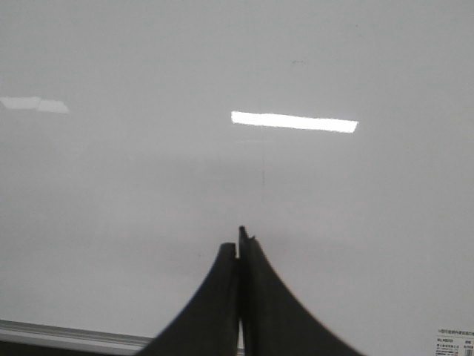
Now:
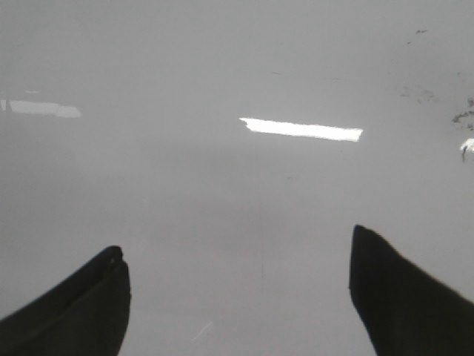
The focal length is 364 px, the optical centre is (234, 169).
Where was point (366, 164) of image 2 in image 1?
[386, 39]
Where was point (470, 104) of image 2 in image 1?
out of view
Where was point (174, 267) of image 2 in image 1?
[156, 171]
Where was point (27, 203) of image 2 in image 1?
out of view
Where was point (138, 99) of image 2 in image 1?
out of view
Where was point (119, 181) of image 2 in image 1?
[88, 71]
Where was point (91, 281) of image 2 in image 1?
on the gripper
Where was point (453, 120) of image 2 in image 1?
out of view
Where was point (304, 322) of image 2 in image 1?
[314, 229]
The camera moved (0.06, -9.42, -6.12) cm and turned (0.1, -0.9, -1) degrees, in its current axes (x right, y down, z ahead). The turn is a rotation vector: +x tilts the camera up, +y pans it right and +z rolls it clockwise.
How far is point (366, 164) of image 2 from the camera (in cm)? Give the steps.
Same point in image 1: (386, 39)
Lens distortion: small
Without the rotation = (386, 39) rotated by (-0.1, 0.9, 1) degrees = (395, 42)
Disparity in y = 42 - 164 = -122 px
Pixels from centre = 42 - 169 = -127 px
Depth = (focal length * move down - pixels from centre * move ahead) / disparity = (364 * (-9.42) - (-127) * (-6.12)) / (-122) = (-3428.88 - 777.24) / (-122) = -4206.12 / (-122) = 34.5 cm
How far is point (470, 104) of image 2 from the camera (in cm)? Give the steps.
Same point in image 1: out of view, so can't triangulate
Depth by eye ≈ 34.3 cm
